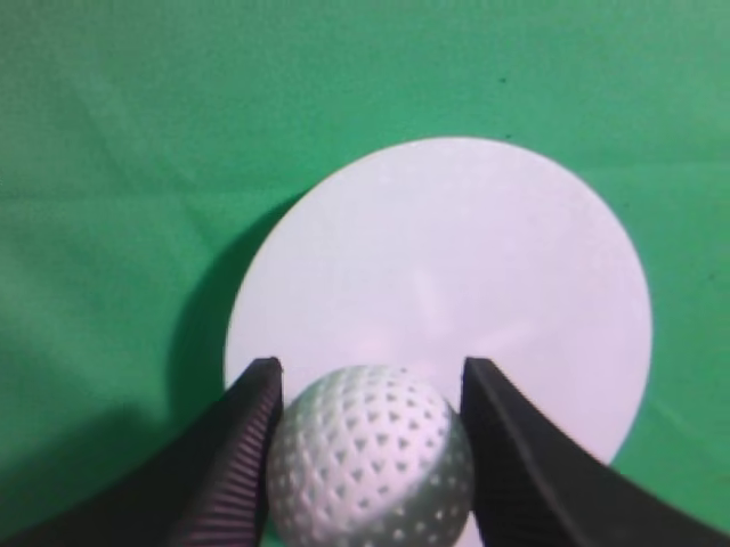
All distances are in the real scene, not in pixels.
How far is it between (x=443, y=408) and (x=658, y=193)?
101mm

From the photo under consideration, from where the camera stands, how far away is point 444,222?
0.504 ft

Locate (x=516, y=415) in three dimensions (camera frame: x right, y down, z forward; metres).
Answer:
(0.025, 0.026, 0.092)

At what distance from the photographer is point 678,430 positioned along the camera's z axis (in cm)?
16.7

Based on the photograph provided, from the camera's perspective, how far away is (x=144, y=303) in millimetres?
165

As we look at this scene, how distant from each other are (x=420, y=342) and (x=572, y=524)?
95 millimetres

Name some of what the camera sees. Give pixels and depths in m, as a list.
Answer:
- round white plate [456, 262]: 0.156 m

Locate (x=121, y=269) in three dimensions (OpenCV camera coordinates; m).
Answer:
(-0.071, 0.004, 0.164)

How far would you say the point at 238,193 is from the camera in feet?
0.528

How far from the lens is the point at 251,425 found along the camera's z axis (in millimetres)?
90

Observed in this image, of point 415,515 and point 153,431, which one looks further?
point 153,431

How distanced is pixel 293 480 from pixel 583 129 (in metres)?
0.122

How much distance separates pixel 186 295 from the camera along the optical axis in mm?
164

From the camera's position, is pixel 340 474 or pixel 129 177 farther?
pixel 129 177

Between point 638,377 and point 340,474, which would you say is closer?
point 340,474

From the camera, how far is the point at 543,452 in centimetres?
8.2

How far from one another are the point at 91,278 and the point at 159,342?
0.088 ft

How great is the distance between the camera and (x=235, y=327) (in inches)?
5.97
